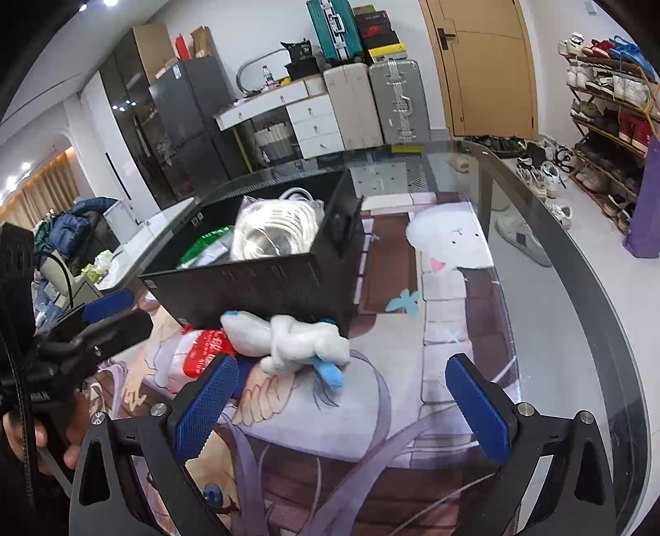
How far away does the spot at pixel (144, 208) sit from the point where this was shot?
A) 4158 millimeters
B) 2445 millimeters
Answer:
B) 2445 millimeters
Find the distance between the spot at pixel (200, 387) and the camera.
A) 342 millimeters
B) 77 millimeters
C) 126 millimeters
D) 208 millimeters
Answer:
B) 77 millimeters
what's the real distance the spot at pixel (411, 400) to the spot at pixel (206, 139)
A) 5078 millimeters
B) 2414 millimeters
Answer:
B) 2414 millimeters
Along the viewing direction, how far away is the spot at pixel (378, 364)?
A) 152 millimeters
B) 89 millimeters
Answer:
A) 152 millimeters
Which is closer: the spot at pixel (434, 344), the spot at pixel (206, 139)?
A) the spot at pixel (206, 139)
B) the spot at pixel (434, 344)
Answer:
B) the spot at pixel (434, 344)
